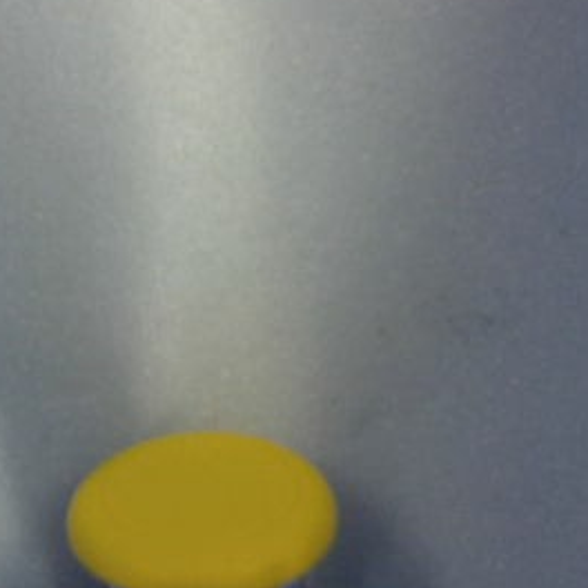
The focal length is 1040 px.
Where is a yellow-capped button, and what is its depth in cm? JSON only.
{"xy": [201, 517], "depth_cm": 15.0}
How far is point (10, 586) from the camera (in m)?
0.179
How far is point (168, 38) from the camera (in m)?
0.149
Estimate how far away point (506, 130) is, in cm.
14.9
